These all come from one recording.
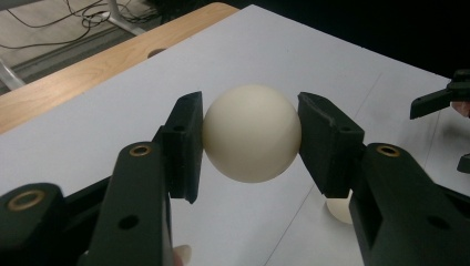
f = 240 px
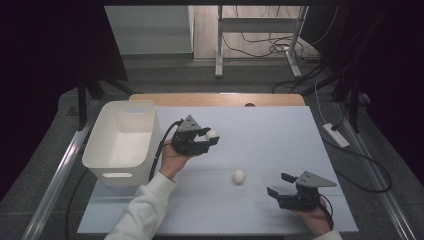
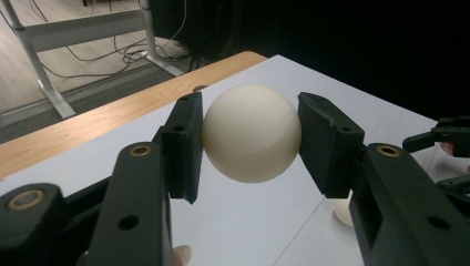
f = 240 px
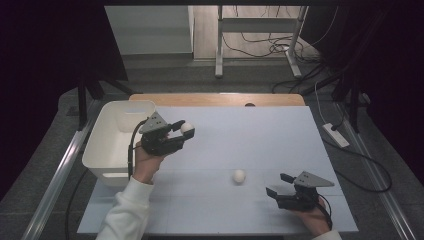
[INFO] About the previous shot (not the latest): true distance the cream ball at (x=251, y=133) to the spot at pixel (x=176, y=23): 2116 millimeters
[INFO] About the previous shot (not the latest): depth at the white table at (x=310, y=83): 549 millimeters
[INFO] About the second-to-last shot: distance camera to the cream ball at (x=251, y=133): 97 millimeters
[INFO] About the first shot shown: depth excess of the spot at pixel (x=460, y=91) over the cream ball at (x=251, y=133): 159 millimeters
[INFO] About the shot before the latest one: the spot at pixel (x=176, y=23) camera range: 1954 millimeters
